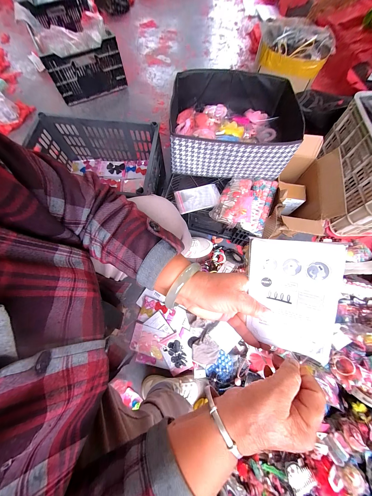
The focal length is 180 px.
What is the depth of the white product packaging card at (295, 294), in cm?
22.4
